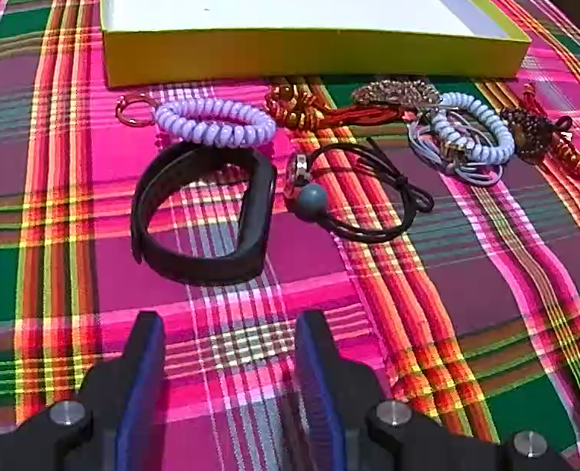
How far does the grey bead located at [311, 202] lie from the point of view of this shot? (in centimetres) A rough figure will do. 19
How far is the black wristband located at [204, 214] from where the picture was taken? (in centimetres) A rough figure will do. 19
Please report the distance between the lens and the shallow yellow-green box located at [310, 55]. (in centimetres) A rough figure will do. 24
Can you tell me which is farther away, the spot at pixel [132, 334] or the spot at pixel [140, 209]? spot at pixel [140, 209]
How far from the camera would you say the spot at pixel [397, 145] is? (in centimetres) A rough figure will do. 23
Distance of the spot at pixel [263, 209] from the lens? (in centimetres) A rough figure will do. 17
